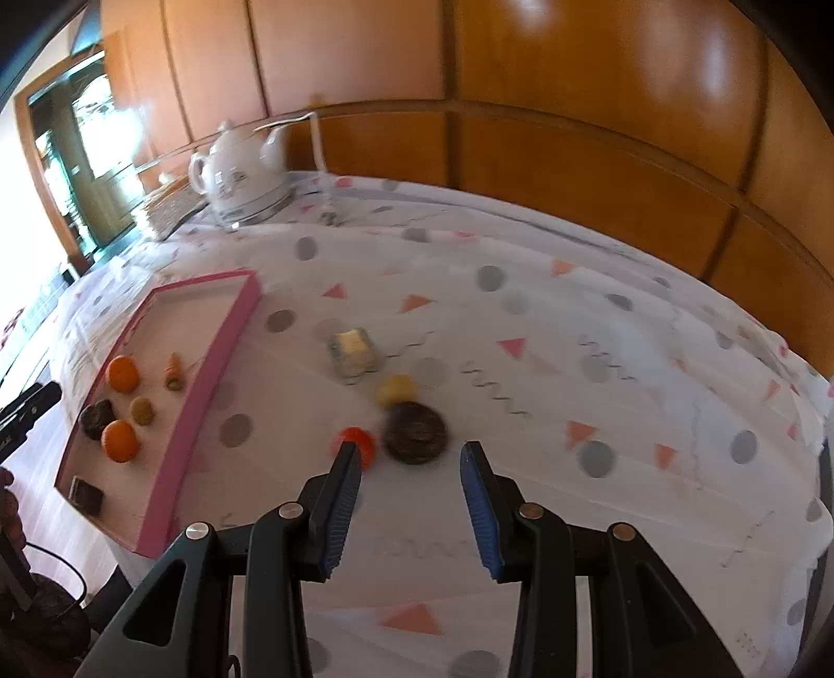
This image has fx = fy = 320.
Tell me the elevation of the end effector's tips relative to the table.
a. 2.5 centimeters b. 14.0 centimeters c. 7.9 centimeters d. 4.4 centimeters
c
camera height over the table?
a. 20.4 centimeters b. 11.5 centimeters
a
